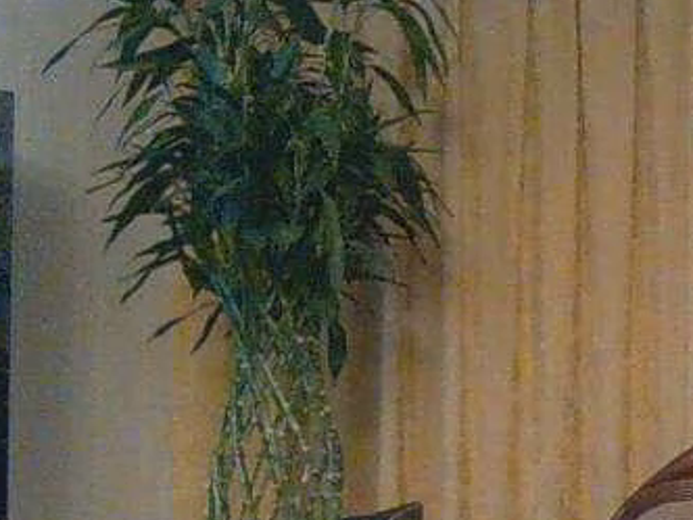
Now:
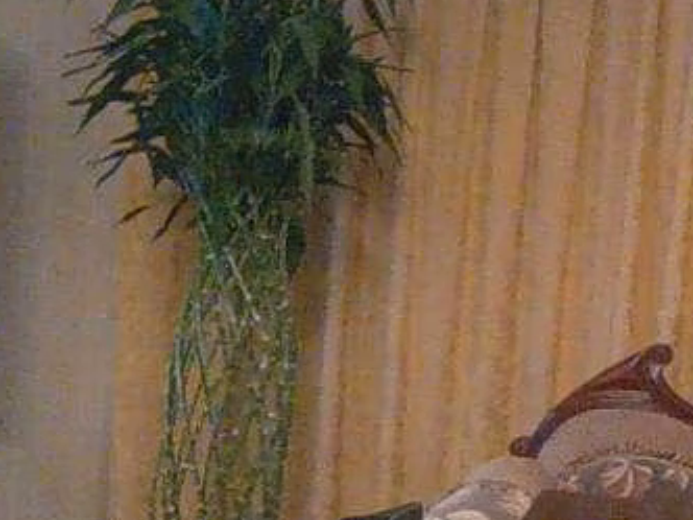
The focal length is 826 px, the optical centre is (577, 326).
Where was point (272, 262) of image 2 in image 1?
[311, 365]
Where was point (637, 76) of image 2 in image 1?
[688, 134]
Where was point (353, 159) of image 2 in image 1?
[394, 250]
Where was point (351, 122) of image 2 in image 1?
[388, 212]
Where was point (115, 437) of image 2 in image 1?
out of view
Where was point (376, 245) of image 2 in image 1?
[428, 337]
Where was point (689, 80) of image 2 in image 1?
out of view
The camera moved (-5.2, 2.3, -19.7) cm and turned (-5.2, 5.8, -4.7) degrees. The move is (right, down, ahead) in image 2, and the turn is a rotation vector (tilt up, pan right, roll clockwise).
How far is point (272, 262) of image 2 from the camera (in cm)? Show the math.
Match in image 1: (311, 365)
Lens distortion: small
Without the rotation = (311, 365) rotated by (5.2, -5.8, 4.7) degrees = (216, 264)
Shift in x = 216 − 272 = -56 px
Pixels from centre = 216 − 577 = -361 px
Depth = (focal length × move right − pixels from centre × move ahead) ÷ shift = (826 × (-5.2) − (-361) × (-19.7)) ÷ (-56) = (-4295.2 − 7111.7) ÷ (-56) = -11406.9 ÷ (-56) = 203.7 cm
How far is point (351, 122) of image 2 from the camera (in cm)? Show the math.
Match in image 1: (388, 212)
Lens distortion: small
Without the rotation = (388, 212) rotated by (5.2, -5.8, 4.7) degrees = (307, 110)
Shift in x = 307 − 351 = -44 px
Pixels from centre = 307 − 577 = -270 px
Depth = (focal length × move right − pixels from centre × move ahead) ÷ shift = (826 × (-5.2) − (-270) × (-19.7)) ÷ (-44) = (-4295.2 − 5319) ÷ (-44) = -9614.2 ÷ (-44) = 218.5 cm
